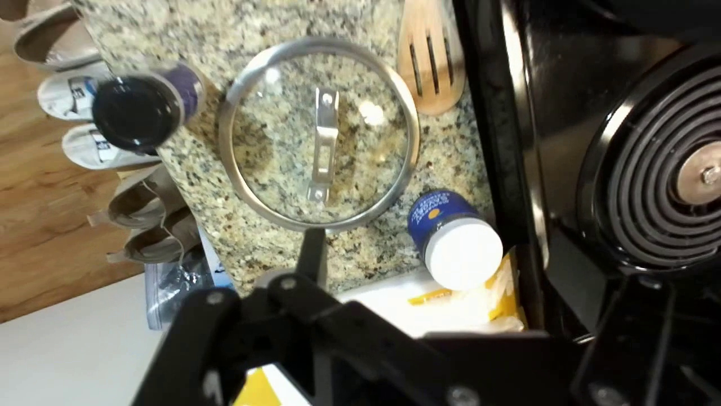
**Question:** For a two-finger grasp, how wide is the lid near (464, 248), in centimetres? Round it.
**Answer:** approximately 6 centimetres

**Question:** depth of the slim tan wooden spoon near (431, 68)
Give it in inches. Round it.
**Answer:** approximately 14 inches

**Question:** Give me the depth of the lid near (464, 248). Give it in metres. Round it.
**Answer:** approximately 0.33 metres

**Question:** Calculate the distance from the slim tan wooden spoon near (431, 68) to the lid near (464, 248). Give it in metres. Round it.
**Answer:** approximately 0.15 metres

